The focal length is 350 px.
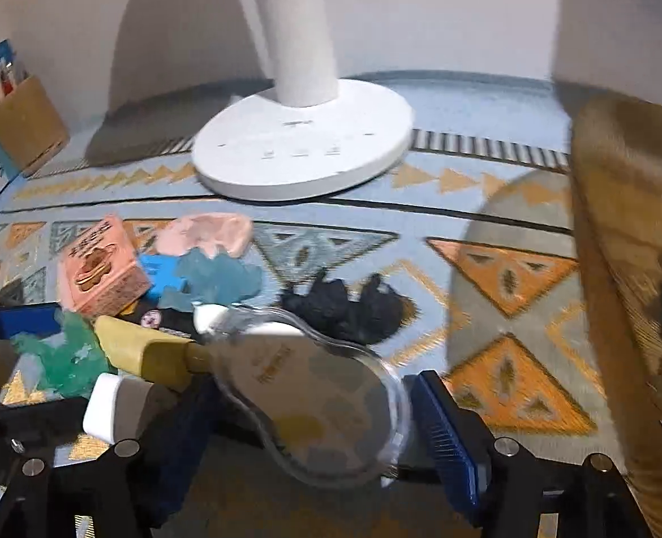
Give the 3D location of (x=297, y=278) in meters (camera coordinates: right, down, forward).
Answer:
(-0.016, 0.004, 0.163)

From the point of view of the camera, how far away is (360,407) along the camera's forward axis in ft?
0.329

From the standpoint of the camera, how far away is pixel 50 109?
32.5 cm

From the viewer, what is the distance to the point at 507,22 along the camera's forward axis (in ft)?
0.682

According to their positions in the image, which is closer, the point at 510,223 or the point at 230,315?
the point at 230,315

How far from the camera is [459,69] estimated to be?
0.258 metres

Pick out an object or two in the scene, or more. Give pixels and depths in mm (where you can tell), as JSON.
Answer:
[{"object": "ribbed amber bowl", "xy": [637, 282]}, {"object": "brown holder", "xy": [20, 123]}, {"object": "clear correction-tape dispenser", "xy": [326, 407]}, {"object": "black clip", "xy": [342, 304], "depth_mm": 130}, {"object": "teal toy", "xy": [217, 279], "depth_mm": 148}]

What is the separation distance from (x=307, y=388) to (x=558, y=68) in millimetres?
324

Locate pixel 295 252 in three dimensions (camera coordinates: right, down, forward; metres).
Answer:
(-0.018, -0.008, 0.173)

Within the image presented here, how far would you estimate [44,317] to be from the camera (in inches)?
5.65

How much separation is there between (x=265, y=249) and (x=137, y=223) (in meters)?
0.104

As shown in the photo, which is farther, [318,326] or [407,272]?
[407,272]

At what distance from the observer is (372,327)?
124 millimetres

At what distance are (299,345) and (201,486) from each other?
68 millimetres

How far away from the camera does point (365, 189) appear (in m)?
0.197

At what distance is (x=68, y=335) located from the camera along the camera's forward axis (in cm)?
12.1

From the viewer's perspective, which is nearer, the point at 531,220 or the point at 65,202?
the point at 531,220

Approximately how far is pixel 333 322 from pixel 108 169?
0.282 meters
